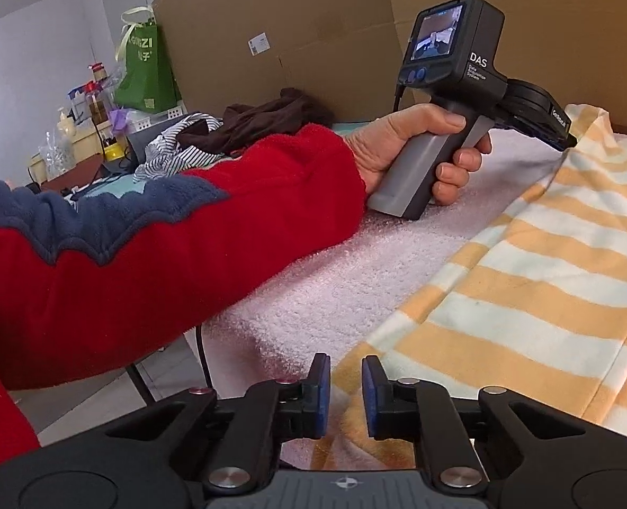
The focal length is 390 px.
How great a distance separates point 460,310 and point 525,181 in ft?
0.62

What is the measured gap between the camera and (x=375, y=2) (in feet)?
1.74

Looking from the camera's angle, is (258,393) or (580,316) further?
(580,316)

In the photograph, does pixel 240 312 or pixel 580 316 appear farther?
pixel 240 312

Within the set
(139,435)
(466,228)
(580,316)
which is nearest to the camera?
(139,435)

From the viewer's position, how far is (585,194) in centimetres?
22.9

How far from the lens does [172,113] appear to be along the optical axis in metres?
1.23

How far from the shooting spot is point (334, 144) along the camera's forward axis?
0.904 ft

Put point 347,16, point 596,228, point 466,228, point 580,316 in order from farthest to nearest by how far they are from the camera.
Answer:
point 347,16, point 466,228, point 596,228, point 580,316

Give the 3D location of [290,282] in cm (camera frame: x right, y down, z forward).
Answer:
(-1.5, 1.8, 25.6)

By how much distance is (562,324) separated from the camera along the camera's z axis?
5.66 inches

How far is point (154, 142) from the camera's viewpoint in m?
0.86

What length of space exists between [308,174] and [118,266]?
0.14 m

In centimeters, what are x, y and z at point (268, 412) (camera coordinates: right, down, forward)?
(-1.0, 3.4, 8.0)

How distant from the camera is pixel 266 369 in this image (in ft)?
0.73

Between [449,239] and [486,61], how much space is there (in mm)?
130

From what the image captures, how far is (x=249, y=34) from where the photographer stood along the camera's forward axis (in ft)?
2.59

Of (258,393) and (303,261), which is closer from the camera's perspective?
(258,393)

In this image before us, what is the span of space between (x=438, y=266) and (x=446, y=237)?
0.04 meters

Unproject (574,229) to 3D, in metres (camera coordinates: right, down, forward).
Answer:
(0.156, -0.017, 0.199)

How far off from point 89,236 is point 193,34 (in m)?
0.98

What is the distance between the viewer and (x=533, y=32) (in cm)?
35.8

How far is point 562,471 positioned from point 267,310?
20.1cm
